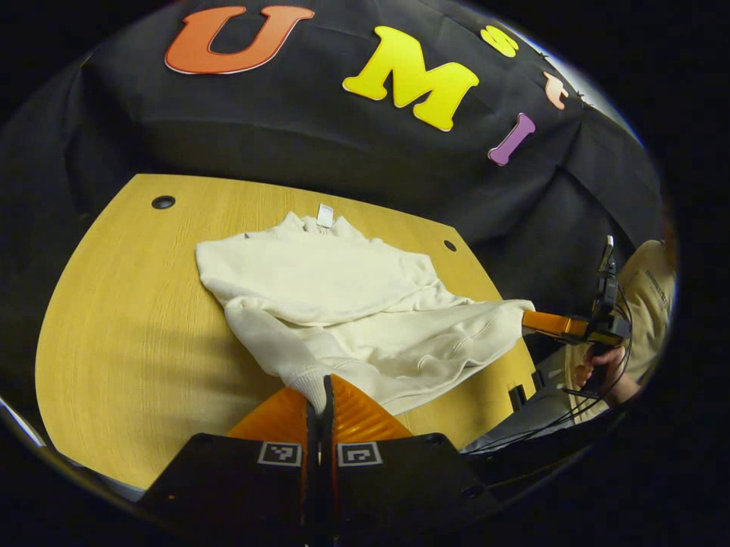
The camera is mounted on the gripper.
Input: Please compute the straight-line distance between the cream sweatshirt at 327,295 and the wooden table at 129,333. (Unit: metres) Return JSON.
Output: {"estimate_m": 0.317}
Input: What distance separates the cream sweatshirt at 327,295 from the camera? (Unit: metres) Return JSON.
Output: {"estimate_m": 0.390}
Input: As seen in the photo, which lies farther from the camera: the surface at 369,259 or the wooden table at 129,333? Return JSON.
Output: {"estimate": "surface at 369,259"}
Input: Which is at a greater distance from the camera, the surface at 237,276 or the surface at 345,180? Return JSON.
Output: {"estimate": "surface at 345,180"}
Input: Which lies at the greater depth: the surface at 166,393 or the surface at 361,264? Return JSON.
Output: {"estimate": "surface at 361,264"}
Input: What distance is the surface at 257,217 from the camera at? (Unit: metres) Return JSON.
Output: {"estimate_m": 0.473}
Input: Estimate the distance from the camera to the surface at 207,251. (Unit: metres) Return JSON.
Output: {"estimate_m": 0.336}
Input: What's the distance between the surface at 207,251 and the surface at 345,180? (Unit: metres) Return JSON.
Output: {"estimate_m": 0.448}
